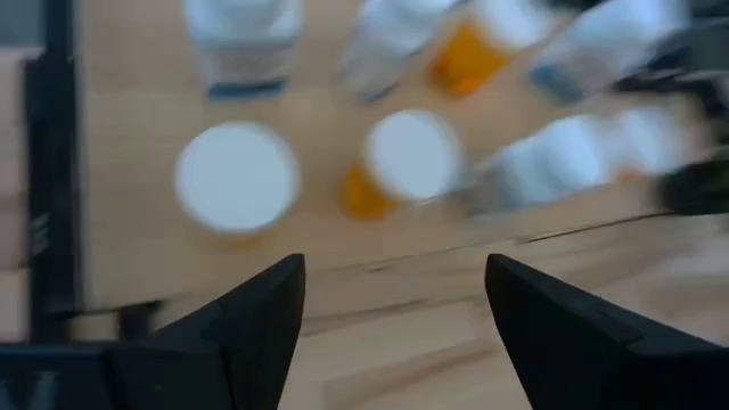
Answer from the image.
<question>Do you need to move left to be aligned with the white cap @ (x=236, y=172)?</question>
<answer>yes</answer>
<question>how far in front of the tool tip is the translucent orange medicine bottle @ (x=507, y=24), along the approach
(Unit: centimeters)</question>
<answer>Around 13.4 cm to go.</answer>
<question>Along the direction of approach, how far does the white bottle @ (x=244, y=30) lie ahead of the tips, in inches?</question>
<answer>Looks like 3.1 in.</answer>
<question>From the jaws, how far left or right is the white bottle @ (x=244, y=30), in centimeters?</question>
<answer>6.4 cm left, roughly.</answer>
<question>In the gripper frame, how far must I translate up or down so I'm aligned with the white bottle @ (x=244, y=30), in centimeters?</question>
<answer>Go 7.4 cm up.</answer>
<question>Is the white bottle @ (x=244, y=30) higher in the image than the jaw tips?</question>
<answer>Yes.</answer>
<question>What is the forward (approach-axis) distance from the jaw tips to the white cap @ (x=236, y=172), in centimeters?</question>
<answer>4.0 cm along the approach axis.</answer>
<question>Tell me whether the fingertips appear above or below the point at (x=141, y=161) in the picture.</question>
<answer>The fingertips appear below the point at (x=141, y=161) in the picture.</answer>
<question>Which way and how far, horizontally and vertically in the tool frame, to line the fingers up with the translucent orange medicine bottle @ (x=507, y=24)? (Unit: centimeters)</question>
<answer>You'd move 6.9 cm right and 8.3 cm up.</answer>
